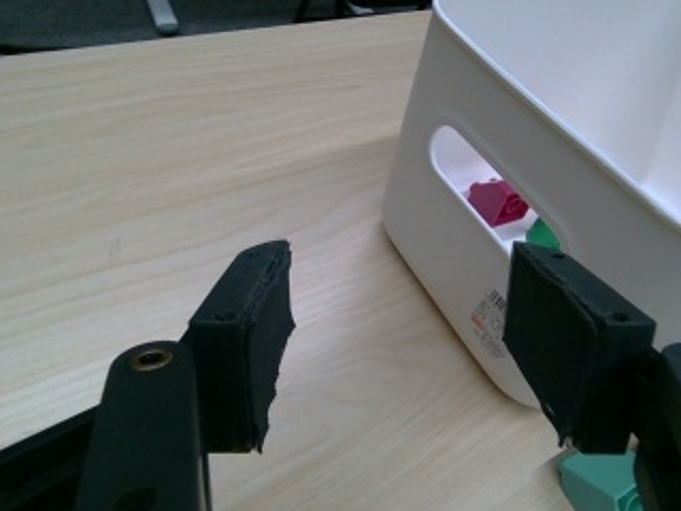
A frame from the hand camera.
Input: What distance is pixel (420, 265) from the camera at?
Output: I'd say 26.6 cm.
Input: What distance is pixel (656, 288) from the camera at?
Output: I'd say 14.5 cm.
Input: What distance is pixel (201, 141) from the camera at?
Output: I'd say 33.8 cm.
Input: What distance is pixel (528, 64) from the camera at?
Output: I'd say 28.8 cm.
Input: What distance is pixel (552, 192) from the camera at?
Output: I'd say 16.5 cm.
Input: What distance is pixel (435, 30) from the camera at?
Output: I'd say 19.6 cm.
